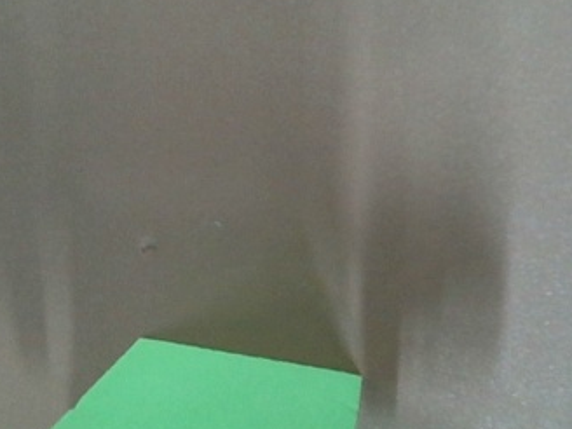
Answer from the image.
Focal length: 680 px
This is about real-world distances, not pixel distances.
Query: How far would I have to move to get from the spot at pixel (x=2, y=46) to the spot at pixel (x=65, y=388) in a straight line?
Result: 0.094 m
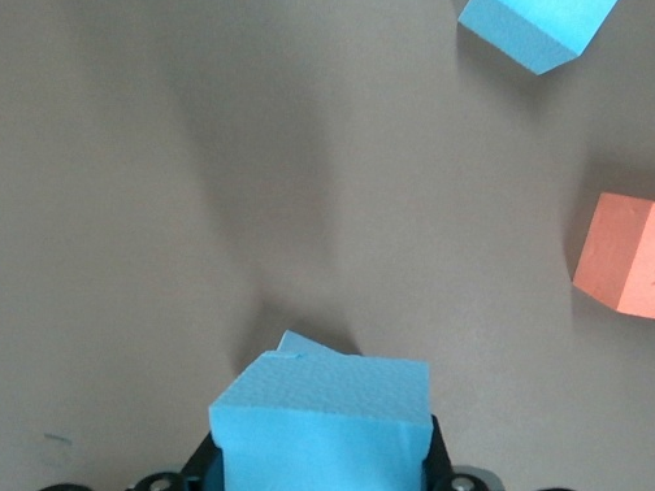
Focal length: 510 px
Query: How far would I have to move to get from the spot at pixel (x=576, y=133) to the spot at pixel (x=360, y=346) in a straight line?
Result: 0.194 m
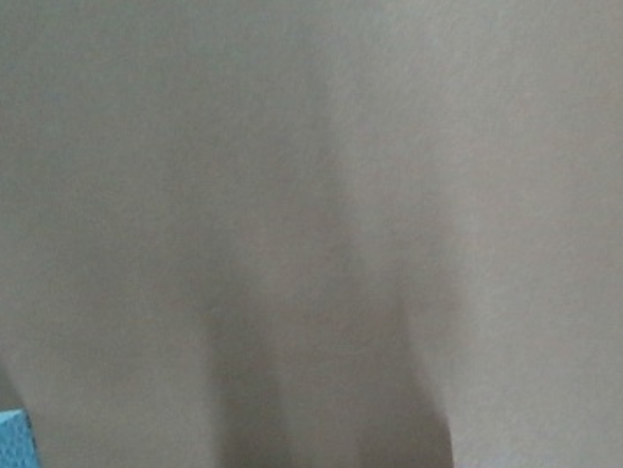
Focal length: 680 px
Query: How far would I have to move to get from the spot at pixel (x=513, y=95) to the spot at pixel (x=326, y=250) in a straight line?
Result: 0.074 m
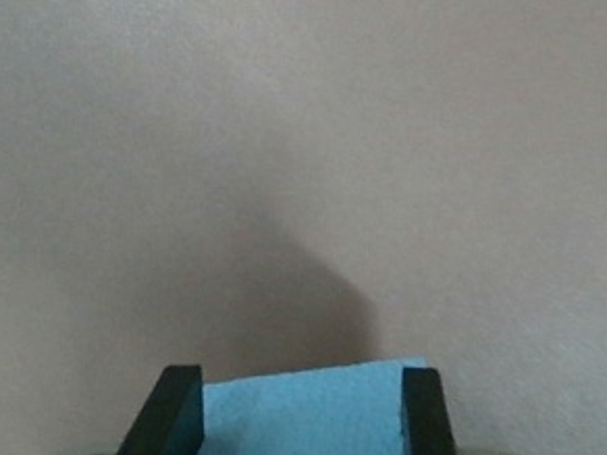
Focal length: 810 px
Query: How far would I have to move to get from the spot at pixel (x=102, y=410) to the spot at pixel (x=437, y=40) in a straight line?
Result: 0.132 m
